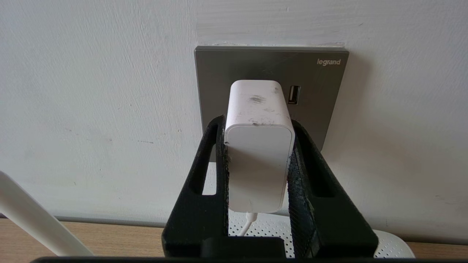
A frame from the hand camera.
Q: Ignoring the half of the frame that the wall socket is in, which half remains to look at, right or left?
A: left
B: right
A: A: left
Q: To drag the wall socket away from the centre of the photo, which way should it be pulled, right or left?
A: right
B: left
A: A: right
